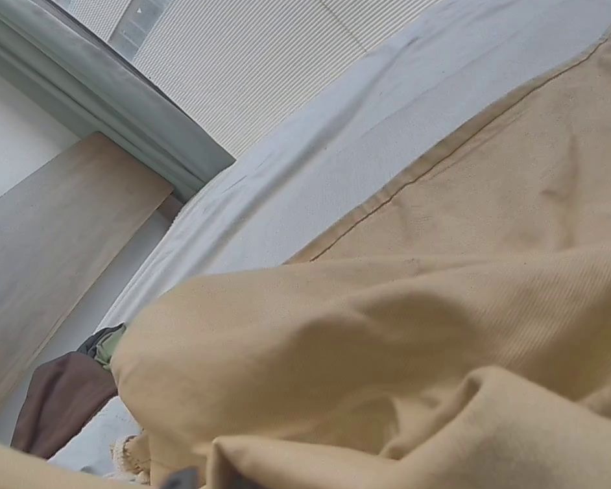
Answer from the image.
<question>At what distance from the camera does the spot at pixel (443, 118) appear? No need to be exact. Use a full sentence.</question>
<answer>In camera coordinates, the spot at pixel (443, 118) has a depth of 268 millimeters.</answer>
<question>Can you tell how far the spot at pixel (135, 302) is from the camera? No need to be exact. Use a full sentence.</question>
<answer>Seen from the camera, the spot at pixel (135, 302) lies at a depth of 566 millimeters.</answer>
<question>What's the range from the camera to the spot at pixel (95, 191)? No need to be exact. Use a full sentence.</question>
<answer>The camera sees the spot at pixel (95, 191) at a depth of 989 millimeters.</answer>
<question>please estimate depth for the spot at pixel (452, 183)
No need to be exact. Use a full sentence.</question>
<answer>From the lens, the spot at pixel (452, 183) is about 196 millimeters away.</answer>
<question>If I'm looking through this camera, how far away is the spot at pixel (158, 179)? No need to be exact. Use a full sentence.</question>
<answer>The spot at pixel (158, 179) is at a depth of 1225 millimeters.</answer>
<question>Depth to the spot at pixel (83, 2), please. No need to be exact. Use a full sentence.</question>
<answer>The distance from the camera to the spot at pixel (83, 2) comes out to 997 millimeters.</answer>
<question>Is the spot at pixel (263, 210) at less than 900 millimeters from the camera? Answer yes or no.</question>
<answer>yes</answer>
